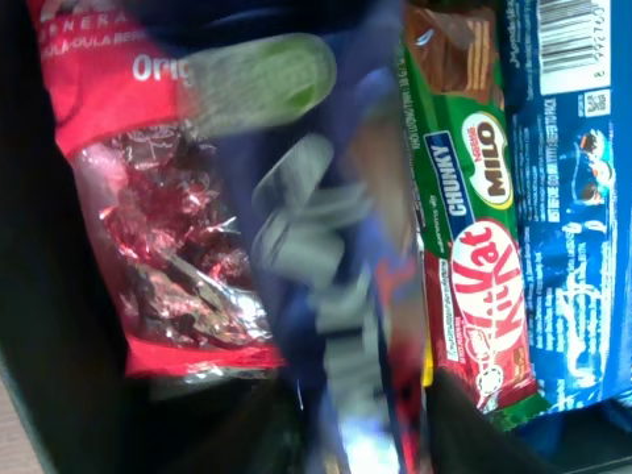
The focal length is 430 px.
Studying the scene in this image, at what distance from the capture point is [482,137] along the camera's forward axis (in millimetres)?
108

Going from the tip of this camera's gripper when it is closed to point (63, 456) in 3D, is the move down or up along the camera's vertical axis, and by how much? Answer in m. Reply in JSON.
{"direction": "down", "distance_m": 0.028}

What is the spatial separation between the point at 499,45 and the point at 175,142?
0.095m

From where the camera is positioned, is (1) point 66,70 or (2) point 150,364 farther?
(2) point 150,364

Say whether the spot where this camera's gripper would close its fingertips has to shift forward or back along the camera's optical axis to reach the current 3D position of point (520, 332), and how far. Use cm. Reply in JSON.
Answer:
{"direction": "forward", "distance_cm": 2.6}

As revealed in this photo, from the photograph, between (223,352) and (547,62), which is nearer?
(547,62)

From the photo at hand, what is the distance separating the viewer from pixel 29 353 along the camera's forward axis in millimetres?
121

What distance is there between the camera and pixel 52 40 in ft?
0.410

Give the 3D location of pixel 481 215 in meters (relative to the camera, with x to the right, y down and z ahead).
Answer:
(0.044, -0.006, 0.110)

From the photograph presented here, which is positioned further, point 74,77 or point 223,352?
point 223,352

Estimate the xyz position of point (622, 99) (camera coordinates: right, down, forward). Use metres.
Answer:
(0.080, -0.036, 0.104)

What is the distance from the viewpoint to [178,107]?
12.3 centimetres

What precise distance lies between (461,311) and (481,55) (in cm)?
6.8

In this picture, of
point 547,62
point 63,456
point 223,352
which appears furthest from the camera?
point 223,352

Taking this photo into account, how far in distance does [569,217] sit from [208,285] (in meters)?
0.112

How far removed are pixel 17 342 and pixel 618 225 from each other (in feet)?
0.540

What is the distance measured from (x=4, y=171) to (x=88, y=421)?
7.9 cm

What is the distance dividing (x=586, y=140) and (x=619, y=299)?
50 mm

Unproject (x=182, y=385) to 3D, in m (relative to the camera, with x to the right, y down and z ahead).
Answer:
(-0.052, 0.058, 0.173)

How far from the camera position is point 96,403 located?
14.7 cm

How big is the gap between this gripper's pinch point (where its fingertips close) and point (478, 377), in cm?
4.6

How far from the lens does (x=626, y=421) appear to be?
0.471 feet

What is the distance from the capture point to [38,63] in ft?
0.474

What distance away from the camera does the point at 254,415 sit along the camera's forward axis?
7.1 cm

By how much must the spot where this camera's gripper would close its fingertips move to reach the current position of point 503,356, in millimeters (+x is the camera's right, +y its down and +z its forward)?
(45, 1, 24)

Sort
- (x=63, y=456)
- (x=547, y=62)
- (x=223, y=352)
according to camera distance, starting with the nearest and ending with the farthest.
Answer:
(x=547, y=62) < (x=63, y=456) < (x=223, y=352)

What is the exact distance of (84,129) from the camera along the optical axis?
12.6 centimetres
